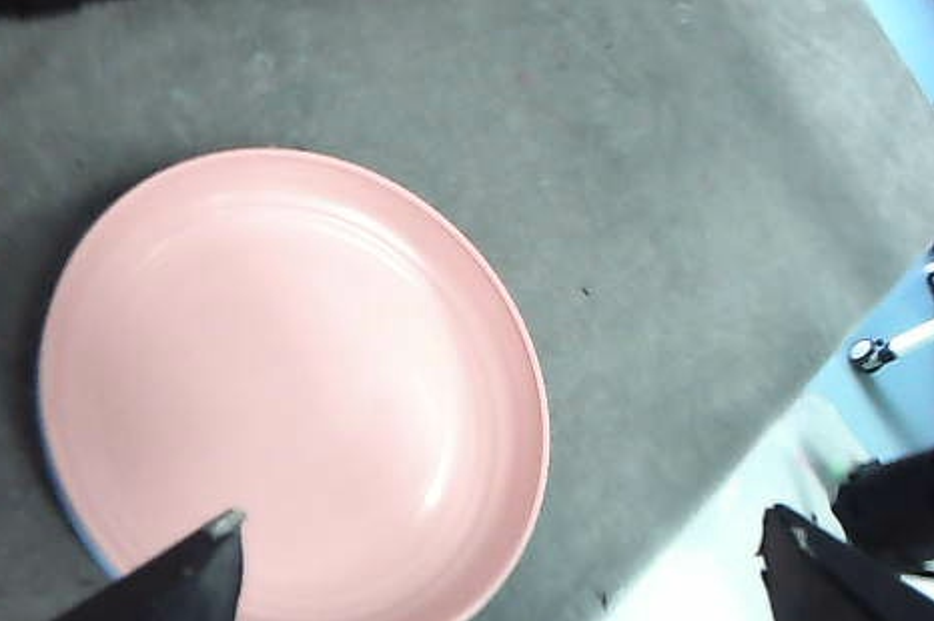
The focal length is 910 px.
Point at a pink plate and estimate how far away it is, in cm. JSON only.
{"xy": [281, 343], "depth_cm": 37.1}
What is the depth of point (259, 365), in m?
0.362
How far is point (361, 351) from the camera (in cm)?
39.0
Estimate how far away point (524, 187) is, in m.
0.495
